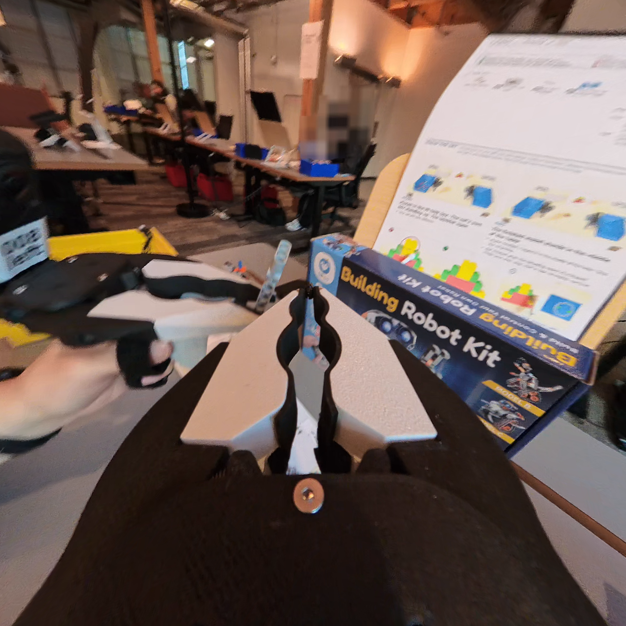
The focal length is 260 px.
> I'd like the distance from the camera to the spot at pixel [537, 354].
Around 21.9 cm
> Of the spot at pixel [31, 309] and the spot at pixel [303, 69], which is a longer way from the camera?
The spot at pixel [303, 69]
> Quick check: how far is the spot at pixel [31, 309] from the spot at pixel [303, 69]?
Around 392.7 cm
